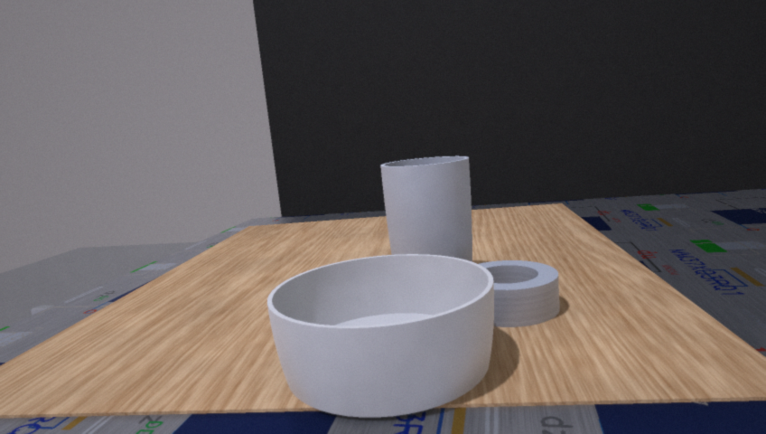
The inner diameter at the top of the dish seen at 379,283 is 92 mm.
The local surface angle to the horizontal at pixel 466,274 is 88 deg.
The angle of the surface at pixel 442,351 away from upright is 4 deg.
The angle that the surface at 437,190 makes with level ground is 89 deg.
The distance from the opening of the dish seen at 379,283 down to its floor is 30 mm.
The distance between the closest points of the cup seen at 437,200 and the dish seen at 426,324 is 31 mm.
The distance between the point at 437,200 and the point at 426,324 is 123 mm.
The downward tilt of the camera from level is 10 deg.
